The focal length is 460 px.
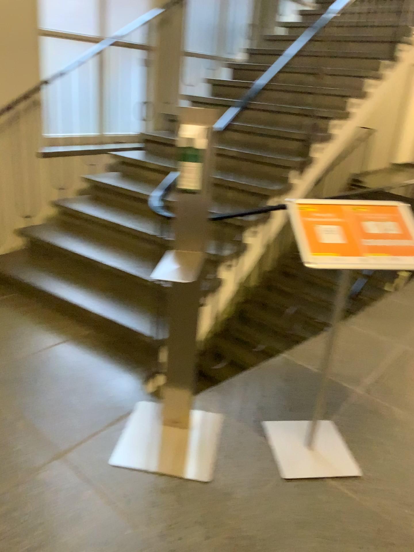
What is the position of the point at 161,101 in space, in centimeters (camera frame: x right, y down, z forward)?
(-46, -175, 473)

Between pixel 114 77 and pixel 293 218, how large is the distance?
2.90 metres

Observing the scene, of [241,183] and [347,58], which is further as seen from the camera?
[347,58]

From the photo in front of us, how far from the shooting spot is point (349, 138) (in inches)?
153

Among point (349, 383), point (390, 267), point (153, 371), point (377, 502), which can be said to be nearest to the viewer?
point (390, 267)

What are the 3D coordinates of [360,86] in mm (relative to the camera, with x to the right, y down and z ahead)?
(1355, -1617, 4020)

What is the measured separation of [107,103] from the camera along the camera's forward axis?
155 inches

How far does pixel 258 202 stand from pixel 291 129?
3.10 feet

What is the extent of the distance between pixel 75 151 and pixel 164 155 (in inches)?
29.8

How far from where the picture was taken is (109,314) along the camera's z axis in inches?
103

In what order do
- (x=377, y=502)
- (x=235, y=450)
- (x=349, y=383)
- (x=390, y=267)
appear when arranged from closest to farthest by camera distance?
1. (x=390, y=267)
2. (x=377, y=502)
3. (x=235, y=450)
4. (x=349, y=383)

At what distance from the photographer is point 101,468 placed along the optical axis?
1788 mm

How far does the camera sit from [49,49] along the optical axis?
147 inches

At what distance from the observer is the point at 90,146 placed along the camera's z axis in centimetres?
391

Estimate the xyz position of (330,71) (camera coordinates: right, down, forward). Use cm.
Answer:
(109, -176, 403)

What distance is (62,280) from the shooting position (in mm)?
3006

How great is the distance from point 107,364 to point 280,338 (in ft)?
3.31

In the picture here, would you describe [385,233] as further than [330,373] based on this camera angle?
No

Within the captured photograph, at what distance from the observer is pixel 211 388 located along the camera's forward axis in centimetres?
234

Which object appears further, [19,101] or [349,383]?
[19,101]

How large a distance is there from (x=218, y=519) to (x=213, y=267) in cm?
114

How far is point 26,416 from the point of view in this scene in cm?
202

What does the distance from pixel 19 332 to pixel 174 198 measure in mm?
1523
